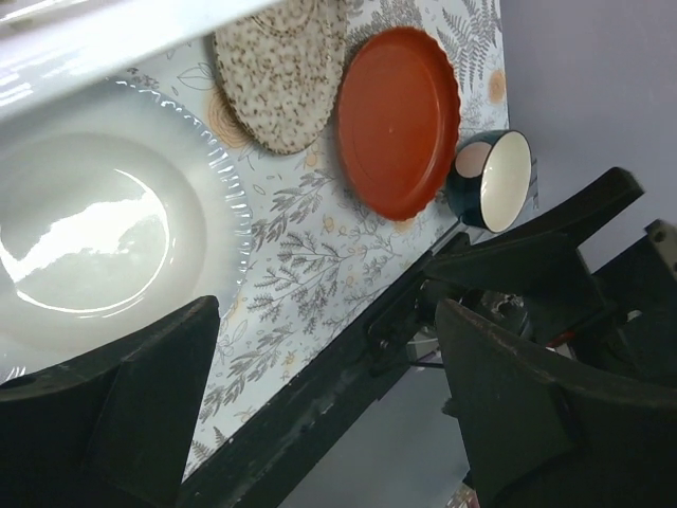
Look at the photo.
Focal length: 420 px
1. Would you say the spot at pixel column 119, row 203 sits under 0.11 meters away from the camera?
no
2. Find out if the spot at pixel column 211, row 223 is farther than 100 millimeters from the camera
yes
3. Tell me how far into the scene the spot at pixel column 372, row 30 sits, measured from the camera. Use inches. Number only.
14
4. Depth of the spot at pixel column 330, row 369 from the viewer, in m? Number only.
0.43
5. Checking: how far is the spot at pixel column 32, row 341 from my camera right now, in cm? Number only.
22
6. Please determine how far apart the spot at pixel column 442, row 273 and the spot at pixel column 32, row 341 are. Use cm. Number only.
24
